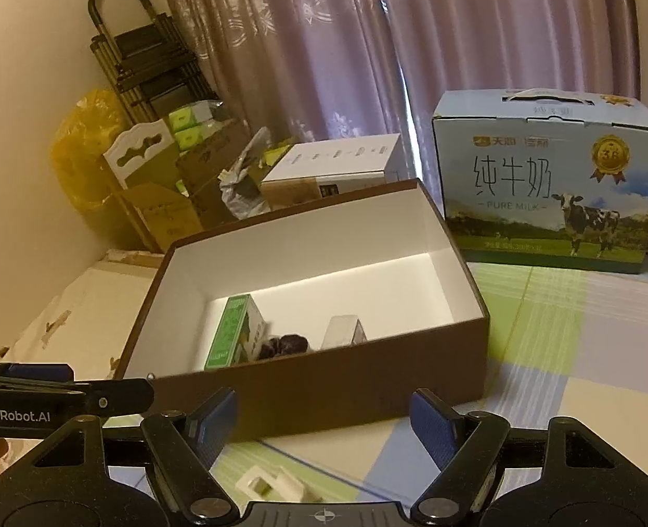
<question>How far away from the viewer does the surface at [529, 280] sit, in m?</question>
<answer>0.440 m</answer>
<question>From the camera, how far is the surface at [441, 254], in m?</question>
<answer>0.436 m</answer>
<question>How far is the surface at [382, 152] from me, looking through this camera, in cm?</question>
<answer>51.4 cm</answer>
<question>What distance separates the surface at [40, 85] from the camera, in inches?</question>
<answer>45.3 in</answer>
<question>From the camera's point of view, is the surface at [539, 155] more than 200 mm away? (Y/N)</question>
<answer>Y</answer>
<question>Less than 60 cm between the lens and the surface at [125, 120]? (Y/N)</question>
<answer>N</answer>
